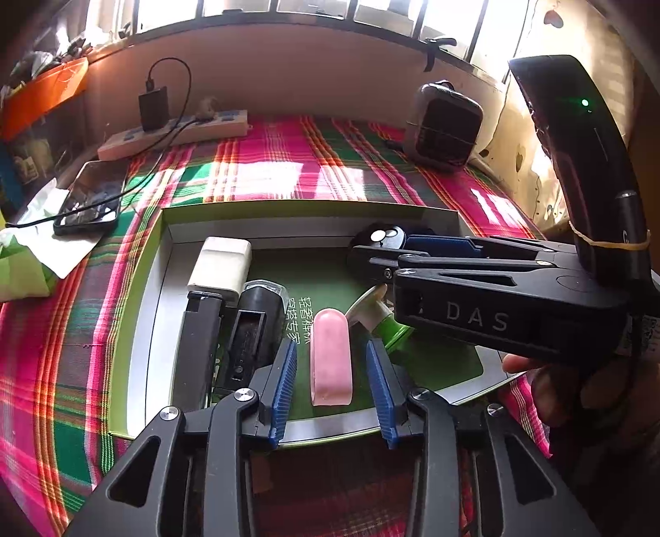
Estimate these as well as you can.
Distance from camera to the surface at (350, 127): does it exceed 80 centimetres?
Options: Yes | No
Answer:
No
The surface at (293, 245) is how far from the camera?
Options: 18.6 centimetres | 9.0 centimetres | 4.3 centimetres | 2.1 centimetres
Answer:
18.6 centimetres
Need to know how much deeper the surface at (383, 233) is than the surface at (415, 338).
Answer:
2.5 centimetres
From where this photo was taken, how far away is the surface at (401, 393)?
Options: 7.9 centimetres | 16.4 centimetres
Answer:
7.9 centimetres
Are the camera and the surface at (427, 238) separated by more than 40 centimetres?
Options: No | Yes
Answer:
No
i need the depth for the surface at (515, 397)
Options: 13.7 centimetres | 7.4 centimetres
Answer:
13.7 centimetres
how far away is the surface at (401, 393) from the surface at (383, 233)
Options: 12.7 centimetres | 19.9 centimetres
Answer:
12.7 centimetres
